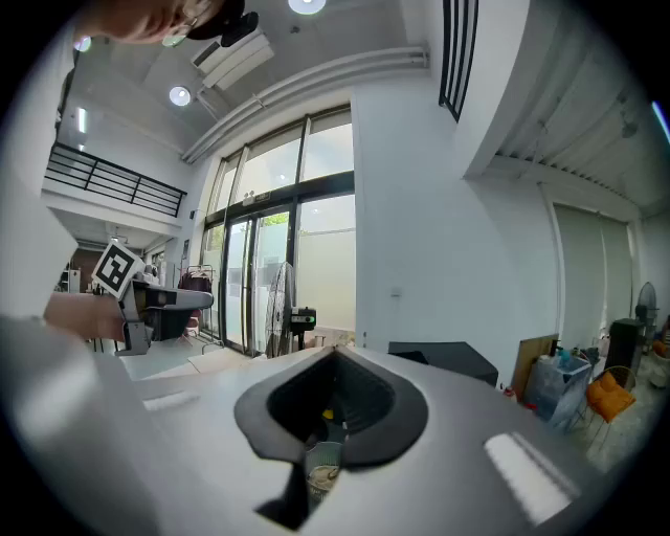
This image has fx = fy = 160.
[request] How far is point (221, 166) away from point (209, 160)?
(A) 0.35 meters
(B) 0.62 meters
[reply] (A) 0.35 meters
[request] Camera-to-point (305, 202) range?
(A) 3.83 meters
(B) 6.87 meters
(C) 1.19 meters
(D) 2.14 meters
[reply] (D) 2.14 meters
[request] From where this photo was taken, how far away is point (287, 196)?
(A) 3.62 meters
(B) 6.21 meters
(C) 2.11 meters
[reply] (C) 2.11 meters
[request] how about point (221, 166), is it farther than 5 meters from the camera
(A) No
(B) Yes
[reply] (A) No
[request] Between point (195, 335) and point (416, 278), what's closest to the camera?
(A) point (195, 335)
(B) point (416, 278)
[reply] (B) point (416, 278)
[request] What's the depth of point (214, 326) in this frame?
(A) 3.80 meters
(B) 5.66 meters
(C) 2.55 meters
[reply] (C) 2.55 meters
